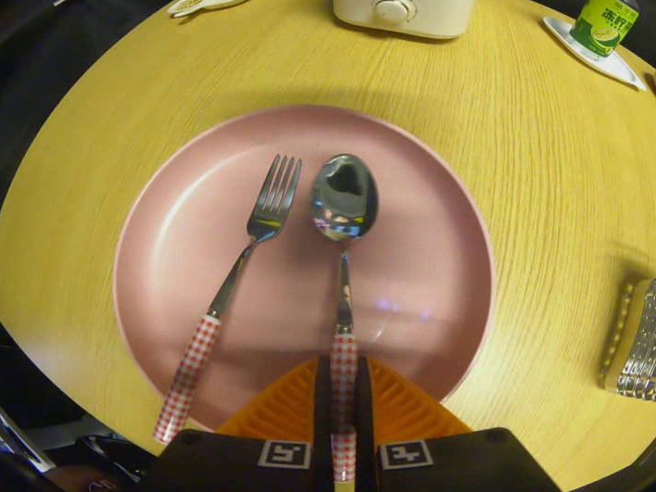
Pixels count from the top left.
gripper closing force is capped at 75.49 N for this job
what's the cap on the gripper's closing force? the closing force is capped at 75.49 N.
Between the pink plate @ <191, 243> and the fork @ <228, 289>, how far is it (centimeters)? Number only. 4
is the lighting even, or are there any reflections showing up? there are some reflections, with bright glare on the plate's rim and shiny highlights on the metal.
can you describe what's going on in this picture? a gripper with orange fingers is reaching over a round, light wood-look table, with a utensil's checkered handle between its jaws. a fork and a spoon are on or just above a big pink plate. around the edges of the table there's a white object with a knob, a green container on a small white dish and a shiny metallic item.
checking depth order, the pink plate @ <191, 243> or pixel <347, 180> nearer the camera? pixel <347, 180>
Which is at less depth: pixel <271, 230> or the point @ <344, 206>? point @ <344, 206>
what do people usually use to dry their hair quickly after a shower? a hair dryer
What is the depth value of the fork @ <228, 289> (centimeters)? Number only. 16
